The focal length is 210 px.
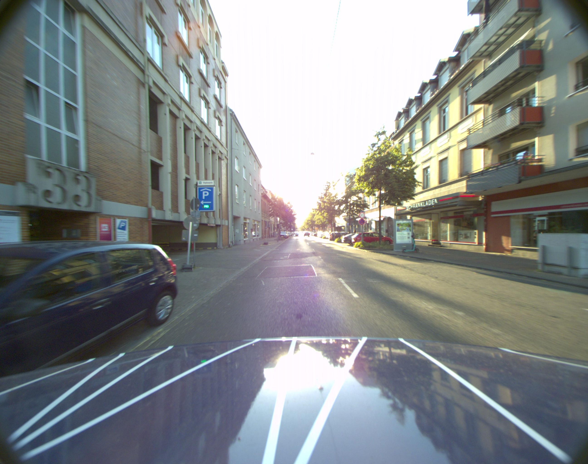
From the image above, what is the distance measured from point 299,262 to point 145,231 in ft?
24.3

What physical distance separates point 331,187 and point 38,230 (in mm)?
41178

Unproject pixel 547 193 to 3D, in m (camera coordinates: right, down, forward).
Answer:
(12.42, -2.02, 10.14)

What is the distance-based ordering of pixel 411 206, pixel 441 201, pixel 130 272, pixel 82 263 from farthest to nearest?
pixel 411 206
pixel 441 201
pixel 130 272
pixel 82 263

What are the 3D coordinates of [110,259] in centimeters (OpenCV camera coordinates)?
(-256, 36, 286)

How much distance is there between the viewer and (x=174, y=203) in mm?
11354

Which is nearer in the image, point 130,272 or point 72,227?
point 130,272

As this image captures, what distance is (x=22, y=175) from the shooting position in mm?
4959

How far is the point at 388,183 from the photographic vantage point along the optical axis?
17.3 meters

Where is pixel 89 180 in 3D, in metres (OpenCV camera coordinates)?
(-6.31, -1.64, 6.34)

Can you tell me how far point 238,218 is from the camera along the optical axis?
2357cm

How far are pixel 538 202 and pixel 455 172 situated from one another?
259 inches

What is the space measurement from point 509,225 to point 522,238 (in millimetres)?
1848

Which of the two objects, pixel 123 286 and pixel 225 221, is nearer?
pixel 123 286

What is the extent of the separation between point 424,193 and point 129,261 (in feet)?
76.0

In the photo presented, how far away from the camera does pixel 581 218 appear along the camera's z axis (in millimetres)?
12551

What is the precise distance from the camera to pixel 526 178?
398 inches

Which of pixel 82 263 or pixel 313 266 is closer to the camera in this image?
pixel 82 263

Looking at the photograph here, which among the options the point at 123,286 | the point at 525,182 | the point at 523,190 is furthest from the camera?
the point at 523,190

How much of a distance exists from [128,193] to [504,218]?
1944 centimetres

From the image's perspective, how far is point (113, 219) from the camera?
7.43 meters

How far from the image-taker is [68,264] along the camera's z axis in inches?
94.1

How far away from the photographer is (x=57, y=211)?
18.0ft
